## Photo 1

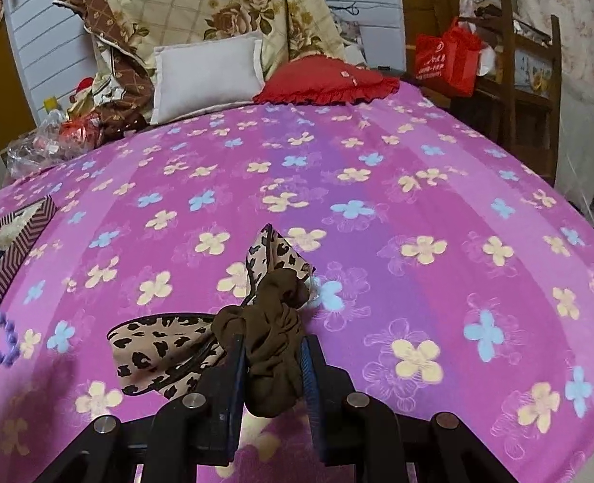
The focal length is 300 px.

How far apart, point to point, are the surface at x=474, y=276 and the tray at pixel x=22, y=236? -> 604 millimeters
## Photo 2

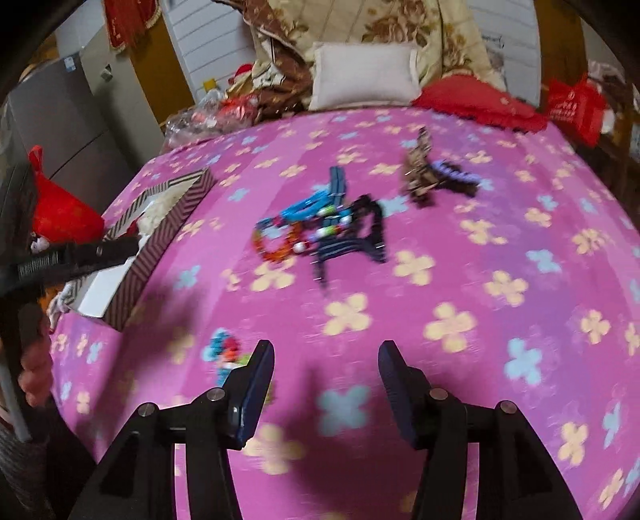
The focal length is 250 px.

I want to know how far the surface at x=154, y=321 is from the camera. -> 237 millimeters
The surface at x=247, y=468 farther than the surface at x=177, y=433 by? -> 75 millimeters
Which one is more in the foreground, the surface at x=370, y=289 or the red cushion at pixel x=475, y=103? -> the surface at x=370, y=289
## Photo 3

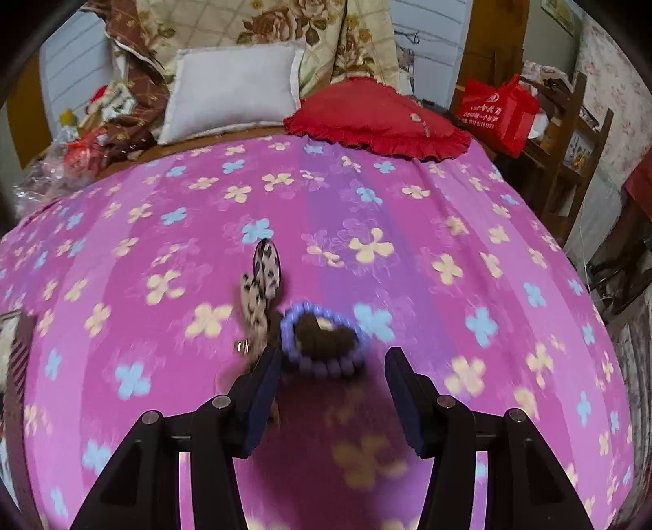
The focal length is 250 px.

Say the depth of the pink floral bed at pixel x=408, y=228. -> 284 millimeters
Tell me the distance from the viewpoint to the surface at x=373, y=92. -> 443 millimeters
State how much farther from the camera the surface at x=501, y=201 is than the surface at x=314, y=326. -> 187 millimeters
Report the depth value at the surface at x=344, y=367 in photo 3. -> 169 millimeters
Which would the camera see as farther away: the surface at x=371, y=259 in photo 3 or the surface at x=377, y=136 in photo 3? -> the surface at x=377, y=136 in photo 3
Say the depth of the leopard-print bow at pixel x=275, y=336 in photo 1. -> 113 millimeters
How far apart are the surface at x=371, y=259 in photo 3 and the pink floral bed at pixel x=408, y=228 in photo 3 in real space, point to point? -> 74 millimeters
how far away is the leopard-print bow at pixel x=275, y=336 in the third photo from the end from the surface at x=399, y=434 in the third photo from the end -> 65 millimeters
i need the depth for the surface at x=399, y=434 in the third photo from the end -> 59 millimeters
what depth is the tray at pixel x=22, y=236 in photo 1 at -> 318 millimeters
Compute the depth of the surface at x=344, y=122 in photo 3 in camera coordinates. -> 418 millimeters
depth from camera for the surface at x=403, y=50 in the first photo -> 1096 millimeters
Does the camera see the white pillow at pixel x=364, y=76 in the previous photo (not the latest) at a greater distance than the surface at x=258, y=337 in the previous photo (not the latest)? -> yep
